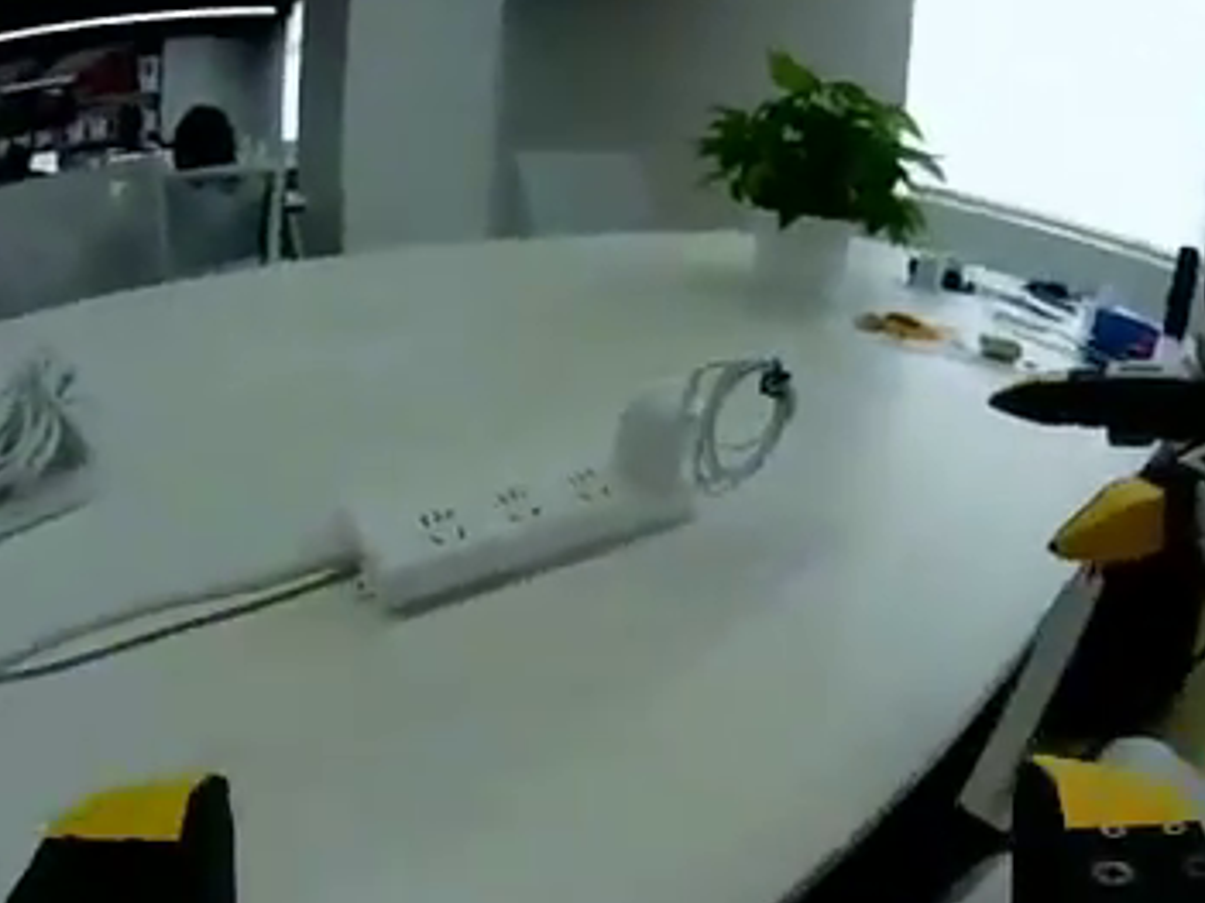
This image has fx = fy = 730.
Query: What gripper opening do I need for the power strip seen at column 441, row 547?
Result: Around 5.0 centimetres
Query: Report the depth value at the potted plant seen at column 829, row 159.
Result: Around 95.1 centimetres
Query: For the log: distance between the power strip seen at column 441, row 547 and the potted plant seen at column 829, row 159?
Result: Around 85.5 centimetres
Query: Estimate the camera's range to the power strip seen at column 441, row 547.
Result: Around 35.4 centimetres
